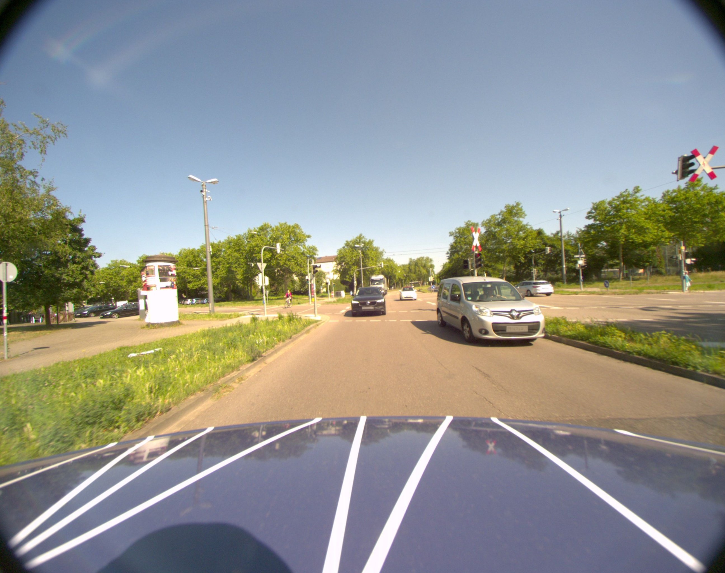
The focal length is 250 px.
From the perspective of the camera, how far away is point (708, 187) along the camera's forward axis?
34052 mm

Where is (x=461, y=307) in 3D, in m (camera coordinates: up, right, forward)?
(-0.51, 2.80, 7.33)

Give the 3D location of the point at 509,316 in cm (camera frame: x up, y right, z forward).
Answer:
(-73, 391, 684)

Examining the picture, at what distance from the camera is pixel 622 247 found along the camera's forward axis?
122 feet

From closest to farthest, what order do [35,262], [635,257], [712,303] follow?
[712,303] → [35,262] → [635,257]

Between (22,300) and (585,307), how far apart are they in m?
31.5

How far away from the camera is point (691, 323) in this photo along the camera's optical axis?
321 inches

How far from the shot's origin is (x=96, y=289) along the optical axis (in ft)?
60.5

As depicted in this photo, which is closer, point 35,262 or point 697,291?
point 35,262

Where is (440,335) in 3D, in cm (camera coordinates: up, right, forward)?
(-148, 246, 821)

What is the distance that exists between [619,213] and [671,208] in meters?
7.03

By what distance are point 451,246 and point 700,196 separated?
33276 mm

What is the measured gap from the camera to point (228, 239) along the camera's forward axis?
65958 mm

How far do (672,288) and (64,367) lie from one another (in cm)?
3730

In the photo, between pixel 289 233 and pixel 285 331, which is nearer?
pixel 285 331

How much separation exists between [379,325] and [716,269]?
5758 centimetres

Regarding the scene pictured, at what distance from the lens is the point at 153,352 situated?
7139mm

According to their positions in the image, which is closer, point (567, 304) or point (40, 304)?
point (567, 304)

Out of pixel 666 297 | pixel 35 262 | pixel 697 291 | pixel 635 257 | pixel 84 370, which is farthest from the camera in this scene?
pixel 635 257

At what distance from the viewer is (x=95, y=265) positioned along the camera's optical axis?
735 inches

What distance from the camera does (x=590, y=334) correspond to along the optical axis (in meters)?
6.24

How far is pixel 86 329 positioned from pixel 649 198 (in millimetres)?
63456

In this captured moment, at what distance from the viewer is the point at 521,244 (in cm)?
4154
